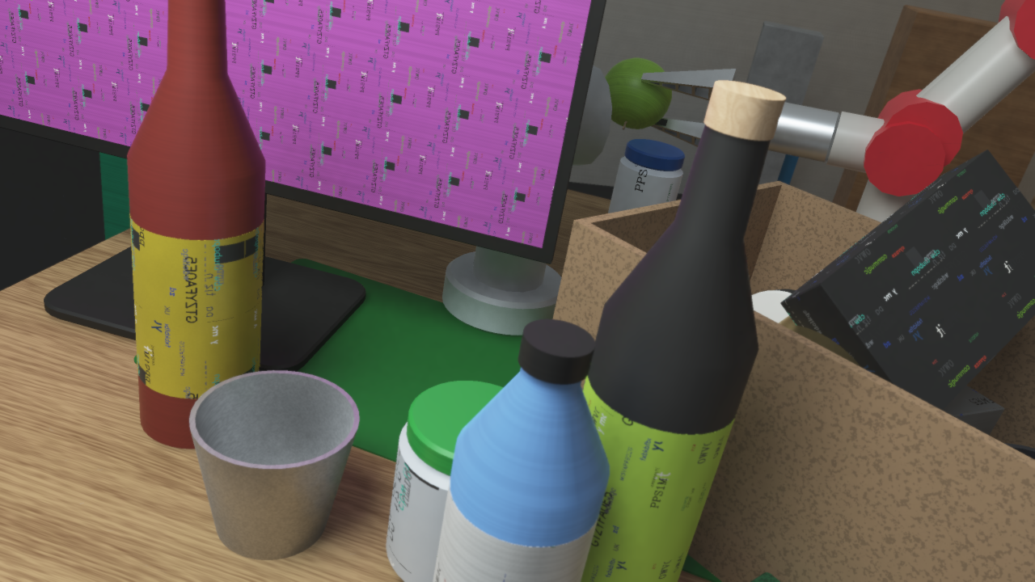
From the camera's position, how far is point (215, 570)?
0.445 metres

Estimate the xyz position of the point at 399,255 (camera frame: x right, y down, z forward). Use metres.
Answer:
(-0.123, -0.038, 0.844)

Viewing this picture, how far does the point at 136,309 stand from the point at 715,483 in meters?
0.370

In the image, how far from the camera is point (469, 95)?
0.568 m

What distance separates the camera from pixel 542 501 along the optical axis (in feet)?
1.070

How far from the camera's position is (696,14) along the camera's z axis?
344.1 cm

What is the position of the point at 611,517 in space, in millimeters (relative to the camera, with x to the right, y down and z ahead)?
(47, 112, 400)

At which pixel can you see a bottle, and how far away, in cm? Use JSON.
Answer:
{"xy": [679, 351], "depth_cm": 35.6}

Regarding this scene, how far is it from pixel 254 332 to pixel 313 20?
225 millimetres

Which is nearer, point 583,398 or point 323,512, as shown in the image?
point 583,398

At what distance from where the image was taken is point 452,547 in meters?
0.356

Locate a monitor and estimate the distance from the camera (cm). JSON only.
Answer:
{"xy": [329, 124], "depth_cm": 60.1}

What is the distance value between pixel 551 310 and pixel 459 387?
280mm

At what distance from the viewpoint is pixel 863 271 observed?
0.448m

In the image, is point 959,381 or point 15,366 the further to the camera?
point 15,366

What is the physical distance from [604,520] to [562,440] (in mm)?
95

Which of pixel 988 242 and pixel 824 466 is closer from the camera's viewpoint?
pixel 824 466

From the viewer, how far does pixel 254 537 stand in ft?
1.460

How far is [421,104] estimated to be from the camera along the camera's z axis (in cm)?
57.9
